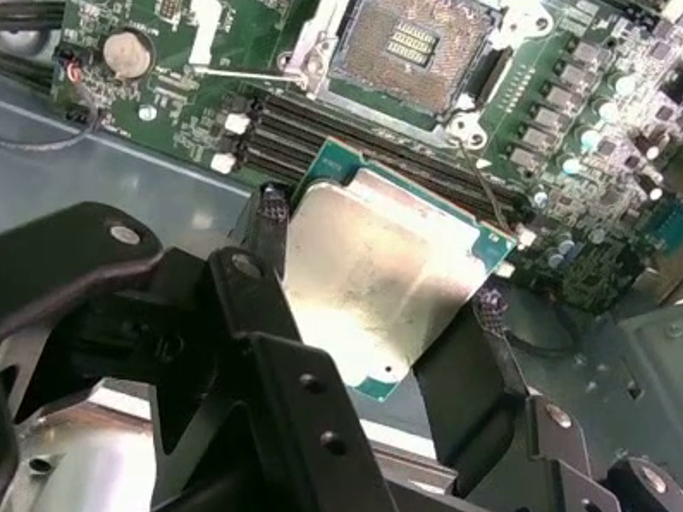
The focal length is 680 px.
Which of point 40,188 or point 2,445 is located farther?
point 40,188

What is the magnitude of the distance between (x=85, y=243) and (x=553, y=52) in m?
0.259

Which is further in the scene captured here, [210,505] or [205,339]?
[205,339]

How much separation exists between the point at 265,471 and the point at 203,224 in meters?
0.230

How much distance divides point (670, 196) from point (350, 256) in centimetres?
25.2

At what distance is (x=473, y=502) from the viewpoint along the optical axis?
0.117 m

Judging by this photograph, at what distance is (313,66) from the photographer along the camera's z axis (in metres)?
0.302

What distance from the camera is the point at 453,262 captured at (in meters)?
0.148

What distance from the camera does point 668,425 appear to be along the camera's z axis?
269mm

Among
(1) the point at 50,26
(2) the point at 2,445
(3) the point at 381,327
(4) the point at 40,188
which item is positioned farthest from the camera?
(1) the point at 50,26

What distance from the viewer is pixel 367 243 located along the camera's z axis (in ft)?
0.474

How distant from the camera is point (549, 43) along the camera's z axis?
0.997ft

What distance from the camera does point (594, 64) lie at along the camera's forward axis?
0.308 metres

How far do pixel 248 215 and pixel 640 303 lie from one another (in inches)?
10.42

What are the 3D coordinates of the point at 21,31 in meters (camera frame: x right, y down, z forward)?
(-0.147, -0.103, 0.314)

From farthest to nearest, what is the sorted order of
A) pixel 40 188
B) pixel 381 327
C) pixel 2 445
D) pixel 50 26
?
pixel 50 26 → pixel 40 188 → pixel 381 327 → pixel 2 445

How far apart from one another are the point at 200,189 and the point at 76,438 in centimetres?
21.5

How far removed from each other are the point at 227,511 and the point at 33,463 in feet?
1.359

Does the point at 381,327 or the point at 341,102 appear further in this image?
the point at 341,102

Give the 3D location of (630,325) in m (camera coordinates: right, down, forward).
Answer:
(0.134, 0.033, 0.318)

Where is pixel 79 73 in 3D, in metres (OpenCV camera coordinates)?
(-0.117, -0.082, 0.306)

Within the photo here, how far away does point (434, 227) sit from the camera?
0.148 meters

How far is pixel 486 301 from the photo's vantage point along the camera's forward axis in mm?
157
